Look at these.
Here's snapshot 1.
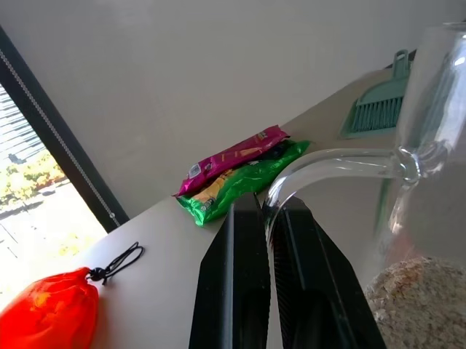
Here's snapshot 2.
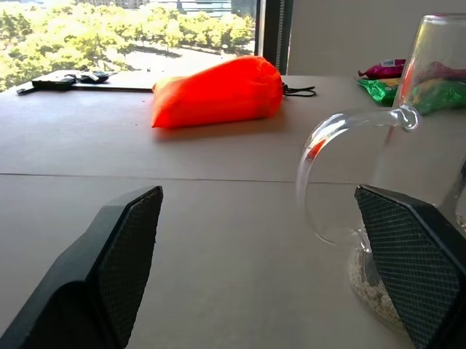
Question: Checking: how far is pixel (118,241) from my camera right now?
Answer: 66 mm

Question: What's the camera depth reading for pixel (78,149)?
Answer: 285 mm

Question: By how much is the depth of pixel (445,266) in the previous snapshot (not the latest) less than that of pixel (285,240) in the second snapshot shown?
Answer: 94 mm

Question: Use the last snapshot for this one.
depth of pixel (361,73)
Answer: 506 mm

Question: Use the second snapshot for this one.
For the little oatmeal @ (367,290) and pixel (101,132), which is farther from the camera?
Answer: pixel (101,132)

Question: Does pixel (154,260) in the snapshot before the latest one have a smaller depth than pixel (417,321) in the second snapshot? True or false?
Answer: false

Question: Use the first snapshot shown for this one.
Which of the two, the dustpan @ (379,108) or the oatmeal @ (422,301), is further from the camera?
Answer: the dustpan

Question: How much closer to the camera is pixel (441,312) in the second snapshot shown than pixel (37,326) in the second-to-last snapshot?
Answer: 175 mm

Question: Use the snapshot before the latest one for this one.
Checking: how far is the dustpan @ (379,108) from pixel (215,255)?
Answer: 441 mm

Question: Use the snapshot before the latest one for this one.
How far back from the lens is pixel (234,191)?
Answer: 369 mm

